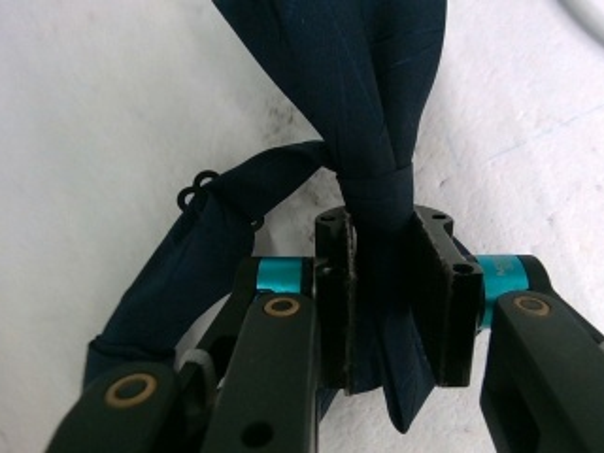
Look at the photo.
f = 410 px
[request] How far back from the lens is the dangling strap at <184, 274>? Measure in centimetres.
[reply] 9.2 cm.
[request] How far back from the lens is the point at <546, 240>? Measure in centimetres.
[reply] 12.9 cm.
[request] How far back from the lens is the point at <529, 319>? Measure in centimetres.
[reply] 6.3 cm.
[request] How far back from the lens is the point at <253, 182>? Measure in centimetres.
[reply] 9.2 cm.
[request] How far back from the lens is the point at <404, 167>? Measure in centimetres.
[reply] 8.6 cm.
